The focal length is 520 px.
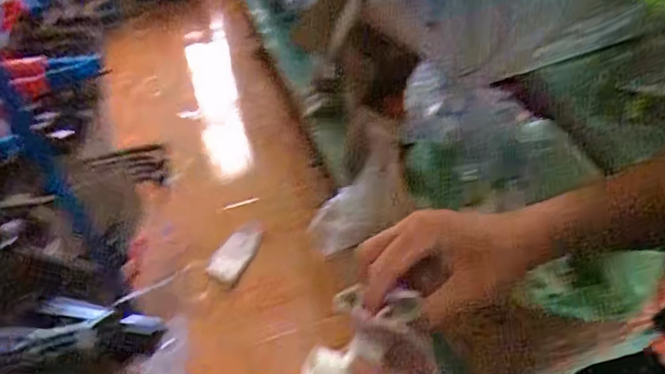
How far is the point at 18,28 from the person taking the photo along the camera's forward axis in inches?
56.86

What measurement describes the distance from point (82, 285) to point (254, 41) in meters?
1.08

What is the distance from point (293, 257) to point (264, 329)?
19.3 cm

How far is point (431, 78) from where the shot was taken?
80.1cm

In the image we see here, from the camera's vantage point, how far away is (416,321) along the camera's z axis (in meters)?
0.35

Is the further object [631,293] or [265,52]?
[265,52]

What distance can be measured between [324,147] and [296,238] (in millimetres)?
278

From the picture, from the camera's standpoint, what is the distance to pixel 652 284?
61.3cm

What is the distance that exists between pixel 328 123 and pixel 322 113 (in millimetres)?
44

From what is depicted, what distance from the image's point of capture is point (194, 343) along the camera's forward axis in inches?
47.27

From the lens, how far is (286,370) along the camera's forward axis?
1.17m

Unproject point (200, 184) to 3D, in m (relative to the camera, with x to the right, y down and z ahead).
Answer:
(-0.390, -0.007, 1.538)

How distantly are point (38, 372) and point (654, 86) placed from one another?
0.92 metres

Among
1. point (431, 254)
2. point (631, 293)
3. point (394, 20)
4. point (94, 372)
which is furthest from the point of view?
point (394, 20)

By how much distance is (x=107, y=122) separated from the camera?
1551 mm

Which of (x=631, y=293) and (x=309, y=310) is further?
(x=309, y=310)

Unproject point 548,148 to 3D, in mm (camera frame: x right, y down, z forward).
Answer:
(323, -58, 777)

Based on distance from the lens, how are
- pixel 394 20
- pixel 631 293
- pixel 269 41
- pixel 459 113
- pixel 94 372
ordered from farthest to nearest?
pixel 269 41 → pixel 394 20 → pixel 94 372 → pixel 459 113 → pixel 631 293

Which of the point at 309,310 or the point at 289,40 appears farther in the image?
the point at 289,40

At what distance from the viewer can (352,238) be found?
3.537 ft

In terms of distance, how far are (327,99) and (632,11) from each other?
2.569 ft

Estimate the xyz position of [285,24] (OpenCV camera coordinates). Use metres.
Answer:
(-0.157, -0.541, 1.729)

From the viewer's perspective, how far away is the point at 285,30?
5.878 feet
